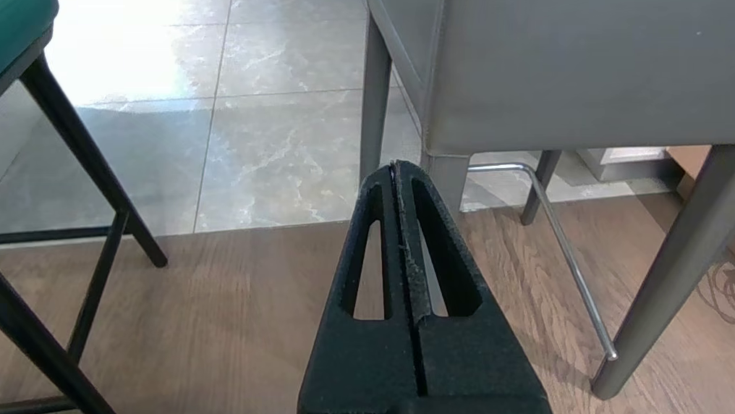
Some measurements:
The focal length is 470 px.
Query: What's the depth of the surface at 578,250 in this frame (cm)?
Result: Close to 106.1cm.
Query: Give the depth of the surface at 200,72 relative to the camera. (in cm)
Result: That's 159.5cm.
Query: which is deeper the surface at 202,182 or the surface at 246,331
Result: The surface at 202,182 lies farther out.
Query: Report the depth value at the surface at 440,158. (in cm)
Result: Depth: 43.2cm.
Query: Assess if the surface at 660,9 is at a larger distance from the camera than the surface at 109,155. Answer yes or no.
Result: No
